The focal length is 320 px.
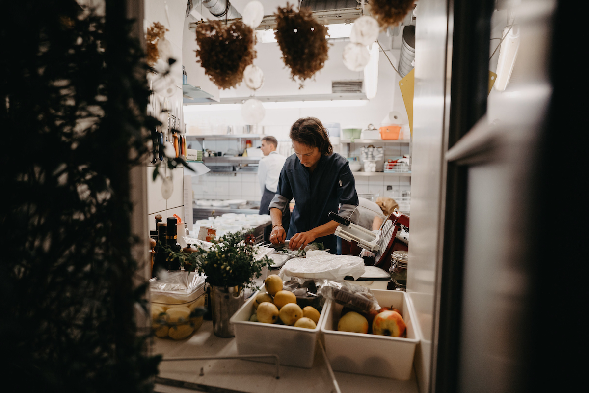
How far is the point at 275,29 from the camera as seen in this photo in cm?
96

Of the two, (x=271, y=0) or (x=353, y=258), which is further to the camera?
(x=271, y=0)

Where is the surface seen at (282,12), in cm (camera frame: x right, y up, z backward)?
(-3, 53, -92)

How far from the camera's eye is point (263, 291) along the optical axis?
122 cm

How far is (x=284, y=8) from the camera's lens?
942 mm

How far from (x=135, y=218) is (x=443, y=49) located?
80 cm

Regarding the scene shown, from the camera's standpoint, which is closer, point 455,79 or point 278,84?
point 455,79

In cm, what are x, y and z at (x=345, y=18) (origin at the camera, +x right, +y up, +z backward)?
(42, 147, -265)

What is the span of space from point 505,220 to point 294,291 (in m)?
0.88

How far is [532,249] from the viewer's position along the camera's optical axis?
31 centimetres

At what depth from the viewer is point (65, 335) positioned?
47cm

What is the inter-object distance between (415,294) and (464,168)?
581 mm

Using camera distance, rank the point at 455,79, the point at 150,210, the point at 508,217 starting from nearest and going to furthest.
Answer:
the point at 508,217, the point at 455,79, the point at 150,210

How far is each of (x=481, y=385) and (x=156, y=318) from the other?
523 mm

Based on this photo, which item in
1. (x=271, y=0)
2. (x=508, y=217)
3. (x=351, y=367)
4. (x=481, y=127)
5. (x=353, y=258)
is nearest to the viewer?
(x=508, y=217)

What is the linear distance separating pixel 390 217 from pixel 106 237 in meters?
1.53

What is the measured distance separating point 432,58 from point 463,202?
462 millimetres

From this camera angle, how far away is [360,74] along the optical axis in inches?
213

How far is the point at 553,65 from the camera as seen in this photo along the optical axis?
27cm

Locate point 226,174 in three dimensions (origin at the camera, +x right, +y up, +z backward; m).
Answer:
(-1.31, 0.42, -6.15)

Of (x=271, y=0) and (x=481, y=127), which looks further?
(x=271, y=0)

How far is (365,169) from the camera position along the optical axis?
525 centimetres

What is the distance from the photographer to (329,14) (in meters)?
2.72
